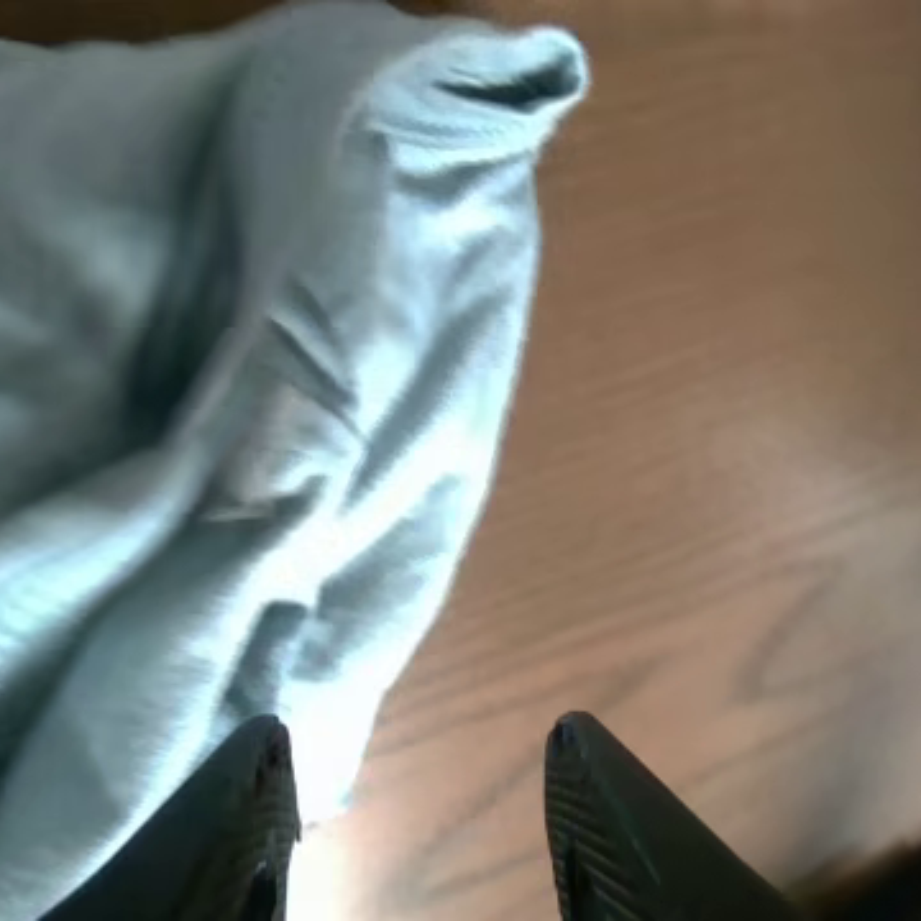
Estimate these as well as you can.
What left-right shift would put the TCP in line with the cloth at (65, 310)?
Looks like 63 mm to the left.
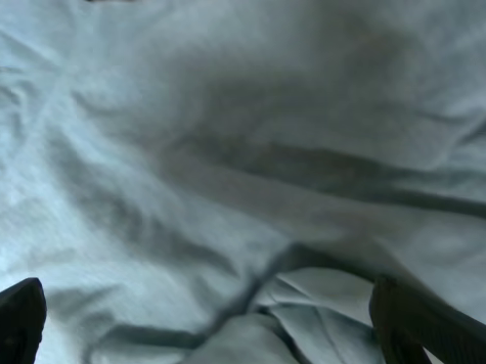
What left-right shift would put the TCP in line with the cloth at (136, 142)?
Looks like 36 mm to the left.
